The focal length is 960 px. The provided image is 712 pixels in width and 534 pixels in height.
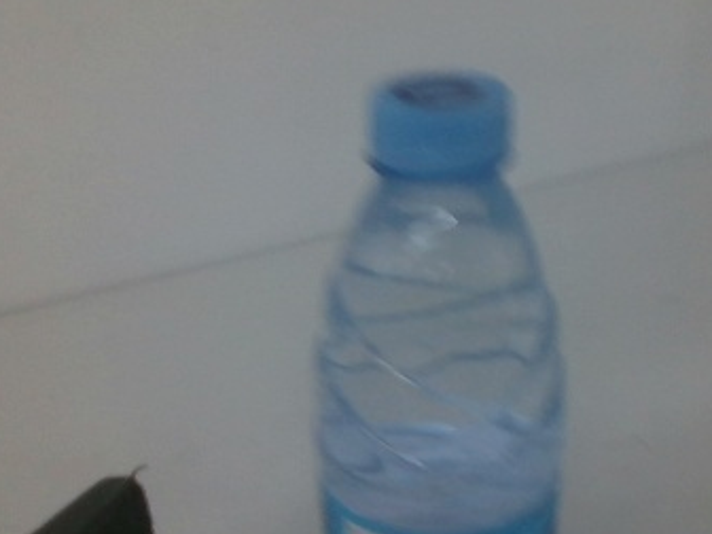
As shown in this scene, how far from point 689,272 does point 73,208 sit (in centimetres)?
28.9

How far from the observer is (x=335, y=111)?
1.567 ft

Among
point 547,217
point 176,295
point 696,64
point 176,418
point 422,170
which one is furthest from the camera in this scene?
point 696,64

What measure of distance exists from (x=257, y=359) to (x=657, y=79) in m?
0.292

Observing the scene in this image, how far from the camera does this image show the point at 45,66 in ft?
1.379

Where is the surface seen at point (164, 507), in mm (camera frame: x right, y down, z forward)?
(-66, 83, 335)

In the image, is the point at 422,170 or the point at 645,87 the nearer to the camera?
the point at 422,170

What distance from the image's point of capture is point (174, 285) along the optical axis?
0.471 metres

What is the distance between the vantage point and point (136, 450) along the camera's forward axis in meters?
0.363

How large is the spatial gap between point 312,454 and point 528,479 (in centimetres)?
13.2

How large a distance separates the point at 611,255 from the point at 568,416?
0.132m

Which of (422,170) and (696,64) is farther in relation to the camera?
(696,64)

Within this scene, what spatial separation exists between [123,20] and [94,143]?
0.057m

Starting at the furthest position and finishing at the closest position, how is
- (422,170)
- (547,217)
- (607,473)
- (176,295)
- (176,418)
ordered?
(547,217), (176,295), (176,418), (607,473), (422,170)

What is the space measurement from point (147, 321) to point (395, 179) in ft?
0.878

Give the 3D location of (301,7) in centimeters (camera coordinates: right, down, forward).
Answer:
(-2.4, -11.9, 44.8)

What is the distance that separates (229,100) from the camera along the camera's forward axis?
1.496 feet

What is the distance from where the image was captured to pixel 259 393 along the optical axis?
388 millimetres

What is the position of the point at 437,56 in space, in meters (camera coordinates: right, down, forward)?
(0.041, -0.106, 0.485)

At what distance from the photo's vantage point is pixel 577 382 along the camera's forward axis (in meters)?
0.378

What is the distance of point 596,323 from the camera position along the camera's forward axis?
1.359 ft

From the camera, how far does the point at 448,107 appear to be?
0.621ft

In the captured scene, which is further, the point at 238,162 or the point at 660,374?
the point at 238,162
